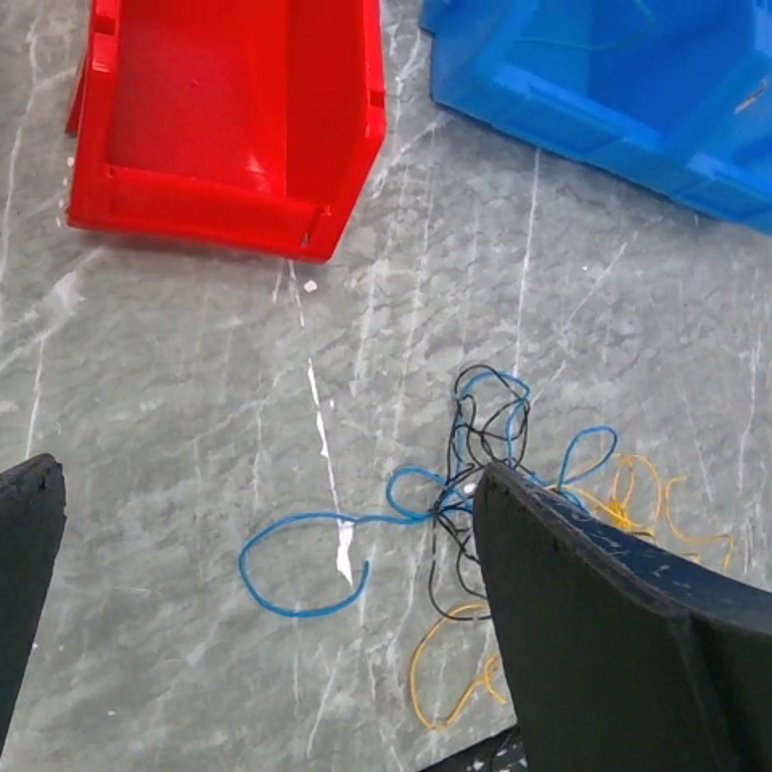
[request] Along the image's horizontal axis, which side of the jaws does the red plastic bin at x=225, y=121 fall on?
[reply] left
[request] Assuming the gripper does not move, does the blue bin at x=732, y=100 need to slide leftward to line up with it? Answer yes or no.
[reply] yes
